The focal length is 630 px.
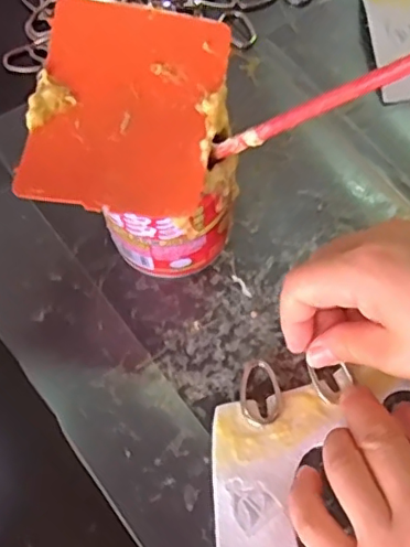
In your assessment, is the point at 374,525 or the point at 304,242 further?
the point at 304,242

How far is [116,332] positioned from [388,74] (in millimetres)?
177

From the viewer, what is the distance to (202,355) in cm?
31.5

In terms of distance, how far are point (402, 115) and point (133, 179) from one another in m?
0.180

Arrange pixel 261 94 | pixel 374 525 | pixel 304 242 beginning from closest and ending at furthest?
pixel 374 525 → pixel 304 242 → pixel 261 94

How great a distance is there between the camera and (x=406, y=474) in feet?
0.754

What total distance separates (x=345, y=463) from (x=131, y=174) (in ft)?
0.494

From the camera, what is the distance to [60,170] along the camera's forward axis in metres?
0.276

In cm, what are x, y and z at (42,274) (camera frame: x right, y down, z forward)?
(-8.4, 0.1, 33.2)

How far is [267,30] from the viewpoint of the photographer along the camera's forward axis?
0.404 metres

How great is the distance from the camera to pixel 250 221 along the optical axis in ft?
1.136

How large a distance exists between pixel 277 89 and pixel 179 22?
0.099 meters

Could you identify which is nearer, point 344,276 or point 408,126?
point 344,276

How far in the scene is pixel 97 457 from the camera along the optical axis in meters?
0.283

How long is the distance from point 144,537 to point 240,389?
0.270 feet

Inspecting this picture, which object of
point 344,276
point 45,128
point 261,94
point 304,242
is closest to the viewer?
point 344,276

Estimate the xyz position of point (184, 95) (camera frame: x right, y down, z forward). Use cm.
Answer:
(-0.9, -8.0, 29.3)

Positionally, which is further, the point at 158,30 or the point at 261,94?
the point at 261,94

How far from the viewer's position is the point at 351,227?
0.341m

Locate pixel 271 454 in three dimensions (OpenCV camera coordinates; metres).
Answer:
(0.031, 0.085, 0.286)

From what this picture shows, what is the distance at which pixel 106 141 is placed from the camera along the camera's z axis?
284 millimetres

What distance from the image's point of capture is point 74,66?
0.295 m

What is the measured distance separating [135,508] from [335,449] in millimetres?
93
